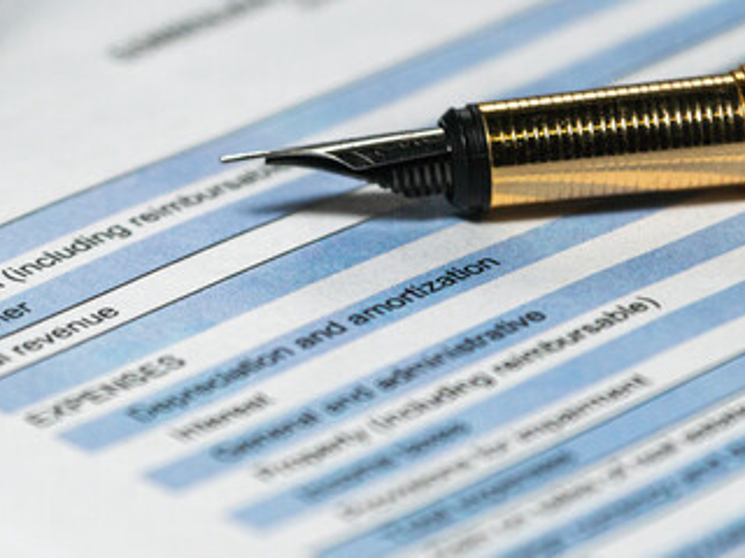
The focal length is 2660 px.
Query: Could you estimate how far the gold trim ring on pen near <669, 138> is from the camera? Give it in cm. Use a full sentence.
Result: The estimated depth of the gold trim ring on pen near <669, 138> from the camera is 22.0 cm.
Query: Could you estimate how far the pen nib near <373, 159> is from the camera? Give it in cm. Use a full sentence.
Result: The estimated depth of the pen nib near <373, 159> from the camera is 22.1 cm.
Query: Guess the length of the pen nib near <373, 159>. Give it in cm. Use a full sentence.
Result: The true length of the pen nib near <373, 159>, not its pixel size, is 1.9 cm.
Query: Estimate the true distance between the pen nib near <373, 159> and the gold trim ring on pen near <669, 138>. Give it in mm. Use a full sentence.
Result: The pen nib near <373, 159> and the gold trim ring on pen near <669, 138> sit about 24 mm from each other.
